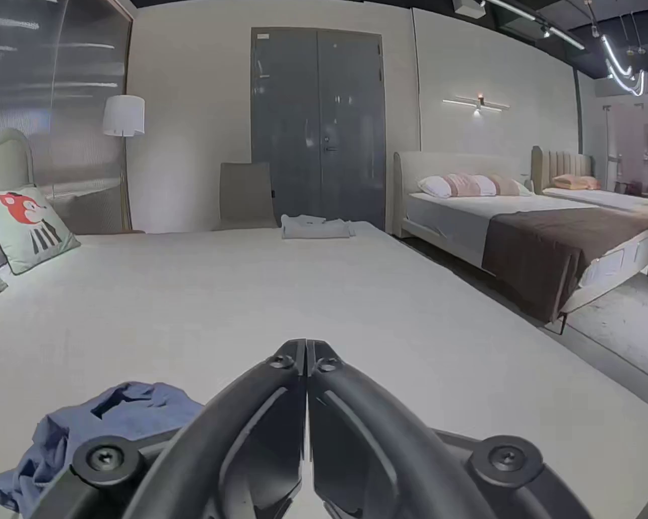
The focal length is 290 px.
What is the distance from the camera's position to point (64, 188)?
4.805ft

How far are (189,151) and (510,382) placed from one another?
2996mm

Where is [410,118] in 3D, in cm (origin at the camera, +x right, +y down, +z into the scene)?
(99.2, -155.0, 285.8)

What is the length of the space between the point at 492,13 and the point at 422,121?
2.286 metres

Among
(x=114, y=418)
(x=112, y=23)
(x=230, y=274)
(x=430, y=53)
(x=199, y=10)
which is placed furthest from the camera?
(x=430, y=53)

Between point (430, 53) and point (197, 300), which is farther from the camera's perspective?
point (430, 53)

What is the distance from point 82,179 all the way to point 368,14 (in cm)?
333.1

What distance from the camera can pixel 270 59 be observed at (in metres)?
2.395

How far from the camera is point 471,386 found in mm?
370

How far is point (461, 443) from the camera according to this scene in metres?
0.067

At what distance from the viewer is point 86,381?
1.077 feet

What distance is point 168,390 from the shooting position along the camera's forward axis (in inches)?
13.88

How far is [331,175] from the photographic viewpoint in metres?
2.919

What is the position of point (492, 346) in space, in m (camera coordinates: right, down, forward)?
(0.301, 0.166, 0.452)

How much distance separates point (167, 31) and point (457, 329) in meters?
3.513

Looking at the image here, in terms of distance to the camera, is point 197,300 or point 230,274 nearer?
point 197,300

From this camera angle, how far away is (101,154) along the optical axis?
6.323 feet

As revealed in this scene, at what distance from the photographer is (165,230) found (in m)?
2.695

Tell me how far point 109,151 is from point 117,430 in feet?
9.168

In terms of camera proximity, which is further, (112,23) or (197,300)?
(112,23)

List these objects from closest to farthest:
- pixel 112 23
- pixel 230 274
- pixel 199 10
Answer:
pixel 230 274
pixel 112 23
pixel 199 10

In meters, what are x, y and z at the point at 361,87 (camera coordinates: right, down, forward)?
(0.418, -1.817, 2.656)

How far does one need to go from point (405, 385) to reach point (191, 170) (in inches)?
112.09
